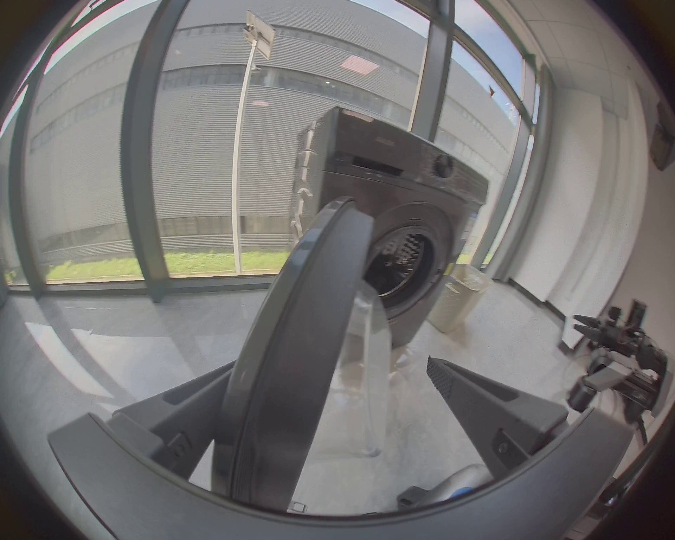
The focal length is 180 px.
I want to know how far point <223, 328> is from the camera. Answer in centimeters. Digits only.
76.0
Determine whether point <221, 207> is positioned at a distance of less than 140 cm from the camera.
Yes.
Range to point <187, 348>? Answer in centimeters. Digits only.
61.5
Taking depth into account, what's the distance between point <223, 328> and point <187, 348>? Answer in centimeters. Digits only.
19.1
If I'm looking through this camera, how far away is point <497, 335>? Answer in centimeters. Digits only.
102.6
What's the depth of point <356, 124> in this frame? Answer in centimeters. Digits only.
27.4
